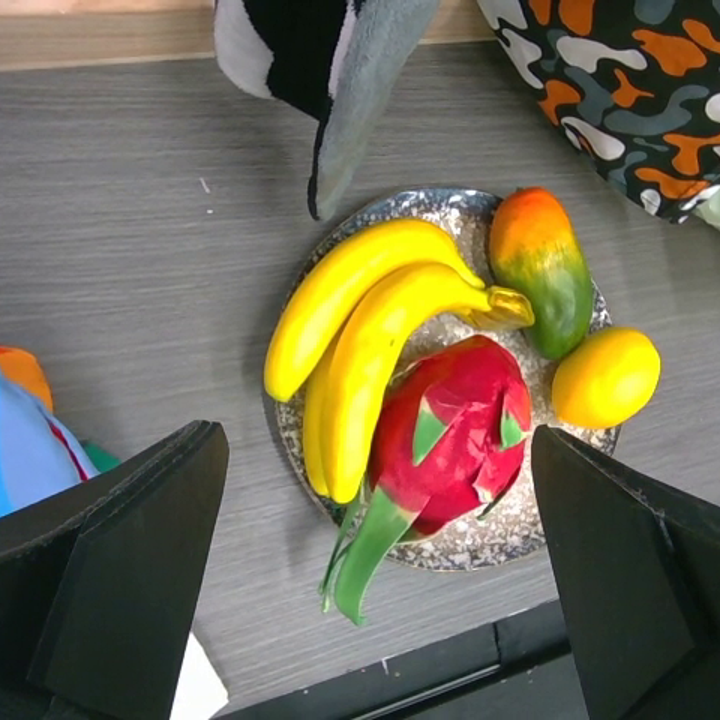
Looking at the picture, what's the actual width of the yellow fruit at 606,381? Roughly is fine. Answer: 8cm.
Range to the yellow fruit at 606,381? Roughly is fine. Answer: 40cm.
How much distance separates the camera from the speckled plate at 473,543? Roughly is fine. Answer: 41cm.
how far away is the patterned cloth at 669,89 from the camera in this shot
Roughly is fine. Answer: 34cm.
